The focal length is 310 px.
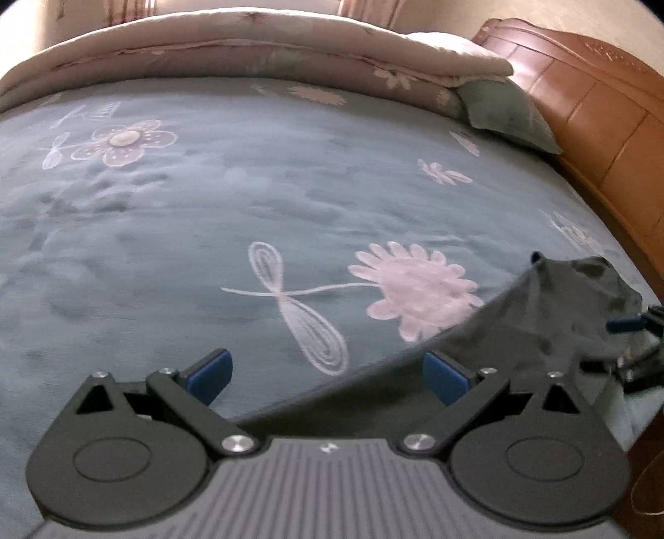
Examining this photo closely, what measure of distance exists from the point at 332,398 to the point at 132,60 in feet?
3.114

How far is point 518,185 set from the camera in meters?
0.600

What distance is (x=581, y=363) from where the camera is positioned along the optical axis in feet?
0.871

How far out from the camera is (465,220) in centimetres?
41.2

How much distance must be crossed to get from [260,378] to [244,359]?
1.8 cm

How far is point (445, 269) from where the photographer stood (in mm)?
327

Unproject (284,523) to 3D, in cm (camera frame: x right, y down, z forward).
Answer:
(-0.7, 4.0, 3.9)

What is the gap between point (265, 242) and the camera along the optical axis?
28.4cm

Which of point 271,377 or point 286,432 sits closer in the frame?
point 286,432

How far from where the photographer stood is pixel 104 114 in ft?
1.367

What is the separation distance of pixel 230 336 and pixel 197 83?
0.693 m

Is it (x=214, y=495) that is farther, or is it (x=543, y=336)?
(x=543, y=336)

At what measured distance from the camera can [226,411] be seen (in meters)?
0.178

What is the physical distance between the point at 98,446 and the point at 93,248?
0.257 m

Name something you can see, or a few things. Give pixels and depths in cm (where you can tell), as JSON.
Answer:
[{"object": "green pillow", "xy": [506, 112], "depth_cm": 76.4}, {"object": "wooden headboard", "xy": [589, 104]}, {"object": "bedspread", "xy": [208, 232], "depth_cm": 27.5}, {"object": "rolled pinkish quilt", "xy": [257, 50], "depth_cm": 65.0}]

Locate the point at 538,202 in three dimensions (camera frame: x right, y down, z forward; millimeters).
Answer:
(480, -181, 575)

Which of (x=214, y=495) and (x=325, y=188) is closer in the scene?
(x=214, y=495)

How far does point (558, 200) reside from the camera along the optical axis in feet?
2.128
